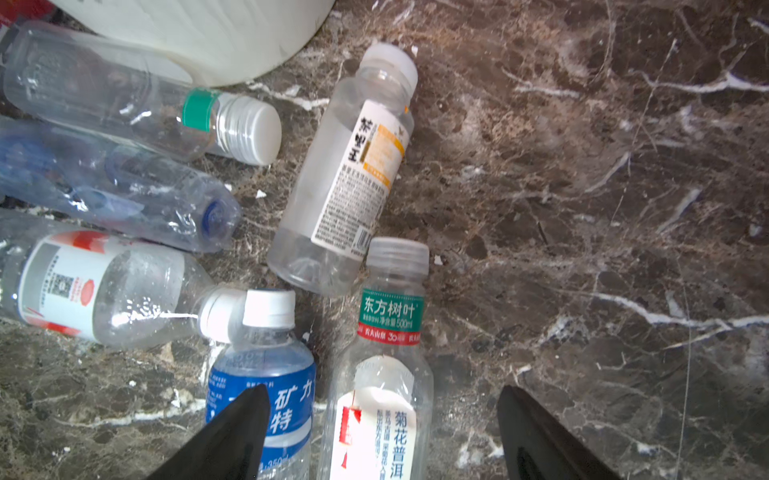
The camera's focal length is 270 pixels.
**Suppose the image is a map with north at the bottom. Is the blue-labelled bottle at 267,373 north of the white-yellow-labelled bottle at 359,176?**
Yes

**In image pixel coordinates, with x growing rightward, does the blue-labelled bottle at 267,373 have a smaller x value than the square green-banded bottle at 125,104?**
No

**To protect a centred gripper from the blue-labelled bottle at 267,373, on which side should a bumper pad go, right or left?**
Left

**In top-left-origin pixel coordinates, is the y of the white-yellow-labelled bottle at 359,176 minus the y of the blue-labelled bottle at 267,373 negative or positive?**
Negative

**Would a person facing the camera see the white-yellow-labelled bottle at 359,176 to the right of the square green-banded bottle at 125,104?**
No

